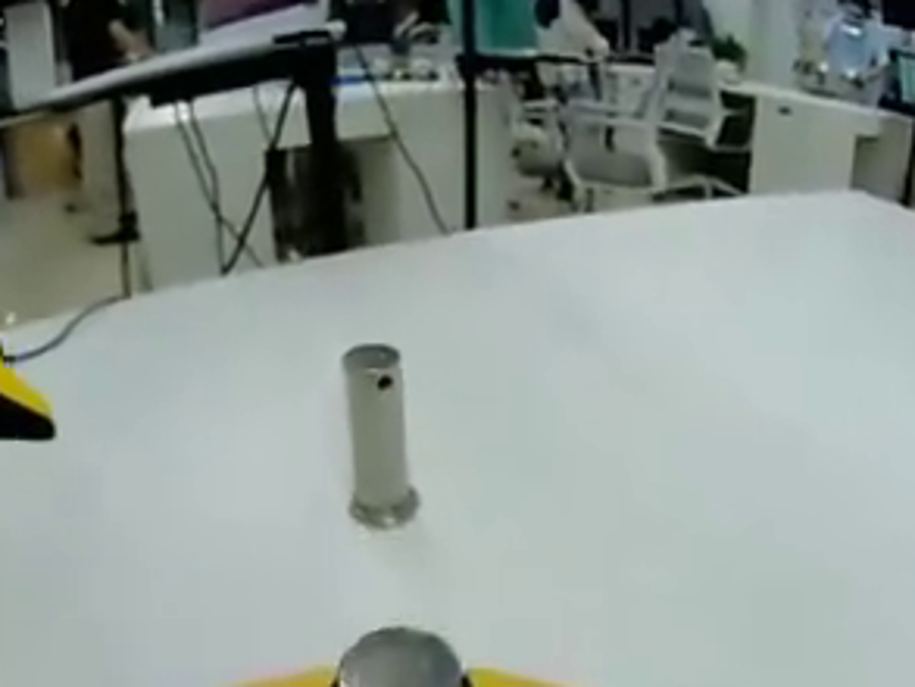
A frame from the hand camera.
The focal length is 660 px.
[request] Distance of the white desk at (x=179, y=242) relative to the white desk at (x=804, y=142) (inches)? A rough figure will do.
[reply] 117 inches or so.
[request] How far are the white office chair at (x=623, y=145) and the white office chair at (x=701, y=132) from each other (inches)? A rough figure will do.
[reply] 58 inches or so.
